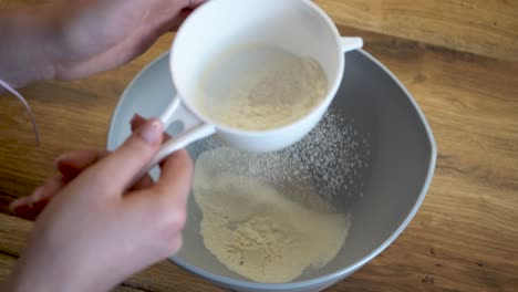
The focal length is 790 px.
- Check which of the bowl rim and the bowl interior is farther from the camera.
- the bowl interior
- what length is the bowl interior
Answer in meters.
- 0.261 meters
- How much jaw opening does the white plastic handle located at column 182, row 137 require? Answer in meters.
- 0.028 meters
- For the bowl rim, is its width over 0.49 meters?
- no
